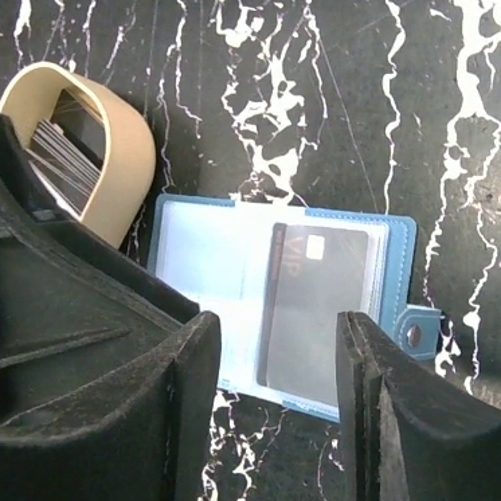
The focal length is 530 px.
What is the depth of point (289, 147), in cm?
27.9
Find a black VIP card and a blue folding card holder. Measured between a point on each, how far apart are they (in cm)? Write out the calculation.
Black VIP card: at (319, 263), depth ≈ 26.0 cm
Blue folding card holder: at (276, 269), depth ≈ 27.3 cm
Offset across the image ≈ 2.2 cm
Depth offset = 27.3 - 26.0 = 1.3 cm
Distance = sqrt(offset across the image^2 + depth offset^2) = sqrt(2.2^2 + 1.3^2) = 2.6 cm
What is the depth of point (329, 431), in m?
0.267
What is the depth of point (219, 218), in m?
0.292
